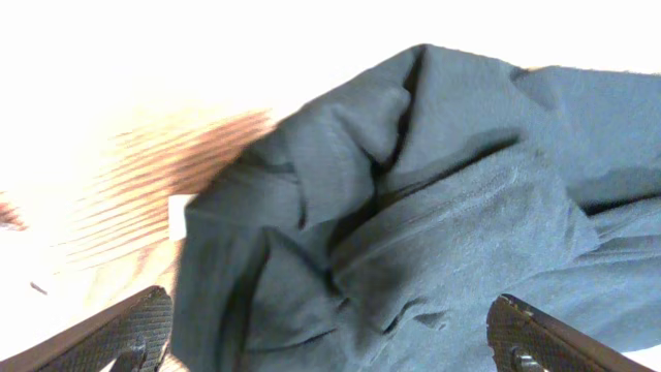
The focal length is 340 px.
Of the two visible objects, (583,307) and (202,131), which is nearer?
(202,131)

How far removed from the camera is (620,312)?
0.248 m

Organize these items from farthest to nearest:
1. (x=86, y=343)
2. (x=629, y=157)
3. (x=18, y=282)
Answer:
(x=629, y=157) → (x=18, y=282) → (x=86, y=343)

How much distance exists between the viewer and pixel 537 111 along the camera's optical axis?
8.05 inches

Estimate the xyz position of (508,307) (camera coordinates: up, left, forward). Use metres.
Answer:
(-0.031, -0.046, 0.086)

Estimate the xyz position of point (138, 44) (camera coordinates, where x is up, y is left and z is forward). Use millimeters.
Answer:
(74, 100, 173)

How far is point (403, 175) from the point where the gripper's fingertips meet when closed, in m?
0.116

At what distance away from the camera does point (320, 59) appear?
0.187m

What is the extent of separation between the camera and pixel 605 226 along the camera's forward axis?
222mm

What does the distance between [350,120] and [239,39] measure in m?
0.074

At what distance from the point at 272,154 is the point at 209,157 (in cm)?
3.7

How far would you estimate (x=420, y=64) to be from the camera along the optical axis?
0.194 meters

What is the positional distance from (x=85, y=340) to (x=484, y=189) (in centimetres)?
18.1

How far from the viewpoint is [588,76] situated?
20.8 cm

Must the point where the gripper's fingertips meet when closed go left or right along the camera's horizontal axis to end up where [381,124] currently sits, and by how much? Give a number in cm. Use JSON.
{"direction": "right", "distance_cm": 3.0}

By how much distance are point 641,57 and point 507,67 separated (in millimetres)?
93

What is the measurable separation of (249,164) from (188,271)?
0.256ft

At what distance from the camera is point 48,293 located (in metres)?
0.193

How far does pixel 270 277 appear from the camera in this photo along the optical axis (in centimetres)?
20.5

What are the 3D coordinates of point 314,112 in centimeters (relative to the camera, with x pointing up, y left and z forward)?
(4.2, 1.0, 18.8)

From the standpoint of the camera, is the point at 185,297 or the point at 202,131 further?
the point at 185,297

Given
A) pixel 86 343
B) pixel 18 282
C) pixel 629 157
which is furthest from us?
pixel 629 157

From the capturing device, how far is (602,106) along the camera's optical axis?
0.703 ft

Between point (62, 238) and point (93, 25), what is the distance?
11.9 cm

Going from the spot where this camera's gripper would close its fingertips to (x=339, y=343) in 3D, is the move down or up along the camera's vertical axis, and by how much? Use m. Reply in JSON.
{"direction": "down", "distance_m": 0.063}

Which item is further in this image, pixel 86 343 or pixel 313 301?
pixel 313 301

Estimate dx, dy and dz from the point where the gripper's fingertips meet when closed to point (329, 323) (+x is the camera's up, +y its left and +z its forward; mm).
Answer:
(-51, 0, 111)
